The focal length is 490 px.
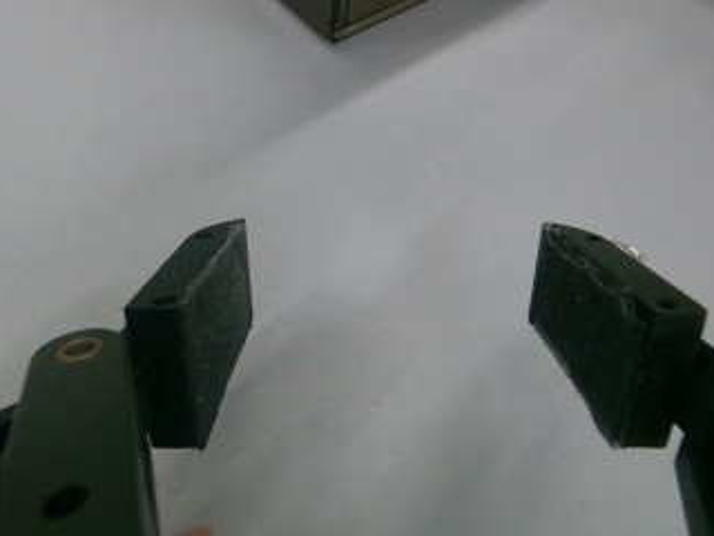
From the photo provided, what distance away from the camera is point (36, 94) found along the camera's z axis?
154mm

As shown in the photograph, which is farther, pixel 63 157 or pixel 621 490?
pixel 63 157

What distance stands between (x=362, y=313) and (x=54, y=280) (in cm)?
8.2

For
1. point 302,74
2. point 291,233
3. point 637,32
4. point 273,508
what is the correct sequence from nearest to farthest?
point 273,508 → point 291,233 → point 302,74 → point 637,32

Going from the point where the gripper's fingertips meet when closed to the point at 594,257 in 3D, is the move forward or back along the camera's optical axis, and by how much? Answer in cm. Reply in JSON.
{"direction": "back", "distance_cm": 2.2}

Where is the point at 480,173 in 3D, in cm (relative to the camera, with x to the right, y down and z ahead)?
(4.1, -3.2, 16.1)

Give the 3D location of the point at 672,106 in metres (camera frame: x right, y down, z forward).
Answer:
(0.125, -0.064, 0.189)

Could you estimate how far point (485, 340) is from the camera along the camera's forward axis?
0.134m

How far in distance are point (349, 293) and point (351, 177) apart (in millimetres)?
40

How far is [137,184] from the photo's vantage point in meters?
0.144

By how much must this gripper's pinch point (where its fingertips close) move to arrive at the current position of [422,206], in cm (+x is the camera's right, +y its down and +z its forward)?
(1.5, -1.5, 4.5)

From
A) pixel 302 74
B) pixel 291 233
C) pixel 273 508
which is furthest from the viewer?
pixel 302 74

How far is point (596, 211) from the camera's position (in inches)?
6.31

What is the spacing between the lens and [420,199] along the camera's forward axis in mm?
154

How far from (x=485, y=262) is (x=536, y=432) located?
5.0cm

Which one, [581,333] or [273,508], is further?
[273,508]

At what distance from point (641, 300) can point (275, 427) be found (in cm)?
8.4

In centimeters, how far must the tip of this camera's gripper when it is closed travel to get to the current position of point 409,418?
4.6

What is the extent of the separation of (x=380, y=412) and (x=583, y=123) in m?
0.132

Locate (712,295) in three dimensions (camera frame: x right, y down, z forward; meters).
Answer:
(0.112, 0.009, 0.150)

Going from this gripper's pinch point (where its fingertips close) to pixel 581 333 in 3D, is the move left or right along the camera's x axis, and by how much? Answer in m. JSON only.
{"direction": "right", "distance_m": 0.035}

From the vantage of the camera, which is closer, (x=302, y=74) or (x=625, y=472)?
(x=625, y=472)

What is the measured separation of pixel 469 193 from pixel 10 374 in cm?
13.6

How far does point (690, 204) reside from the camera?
167mm

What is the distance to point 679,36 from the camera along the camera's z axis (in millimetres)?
211

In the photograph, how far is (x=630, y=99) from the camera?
0.188 metres

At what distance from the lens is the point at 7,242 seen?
13.1cm
